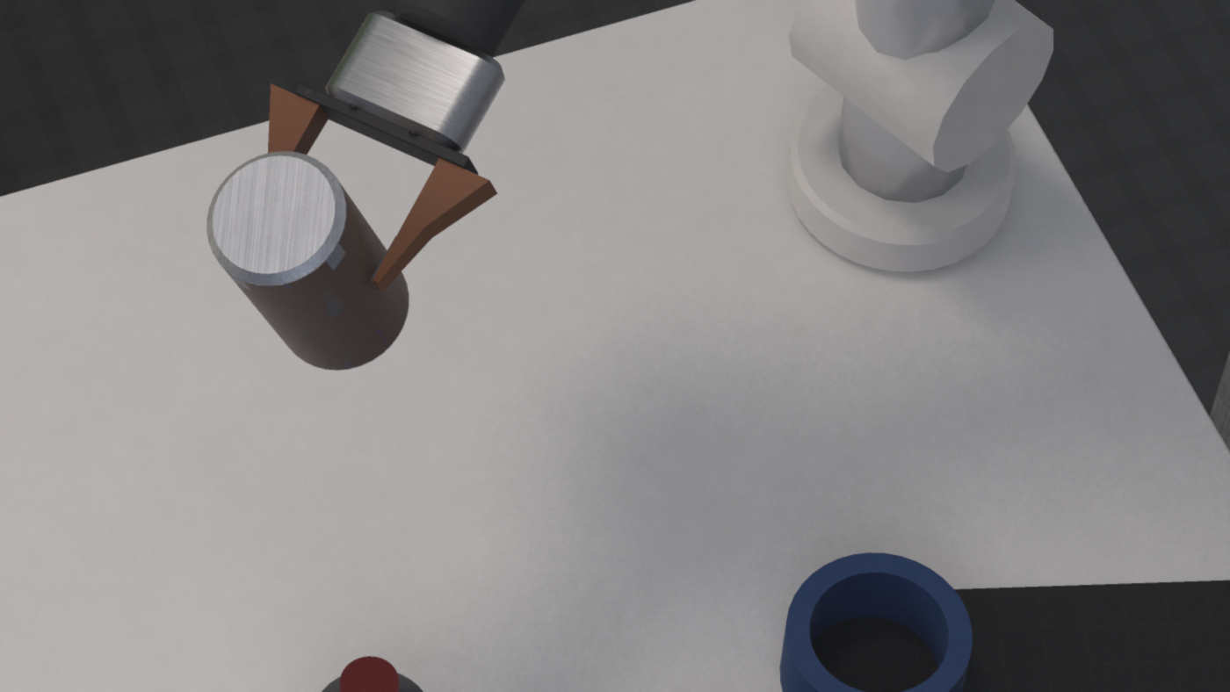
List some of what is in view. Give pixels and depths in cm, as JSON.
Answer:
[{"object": "can", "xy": [306, 260], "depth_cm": 156.7}]

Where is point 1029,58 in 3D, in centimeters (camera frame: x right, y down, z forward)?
(23.8, -16.5, 199.2)

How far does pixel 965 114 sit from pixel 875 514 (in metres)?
0.234

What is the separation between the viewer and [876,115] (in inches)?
78.66

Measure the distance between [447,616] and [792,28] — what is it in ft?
1.291

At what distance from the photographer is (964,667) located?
1.874 metres

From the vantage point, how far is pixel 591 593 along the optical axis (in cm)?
195.1

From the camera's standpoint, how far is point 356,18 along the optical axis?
3262mm

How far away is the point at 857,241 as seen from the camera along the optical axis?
6.780 feet

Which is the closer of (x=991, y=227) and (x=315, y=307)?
(x=315, y=307)

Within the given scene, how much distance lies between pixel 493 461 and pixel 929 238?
29.4 centimetres

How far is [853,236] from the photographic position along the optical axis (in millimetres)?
2065

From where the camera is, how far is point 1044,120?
321.7 cm

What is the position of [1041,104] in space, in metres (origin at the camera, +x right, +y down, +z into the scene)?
(0.396, -0.224, 3.228)

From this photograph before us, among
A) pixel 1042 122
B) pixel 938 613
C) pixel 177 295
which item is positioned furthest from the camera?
pixel 1042 122

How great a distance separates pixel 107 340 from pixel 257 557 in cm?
17.6

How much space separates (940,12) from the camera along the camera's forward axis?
1920 millimetres

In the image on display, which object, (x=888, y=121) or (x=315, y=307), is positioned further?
(x=888, y=121)
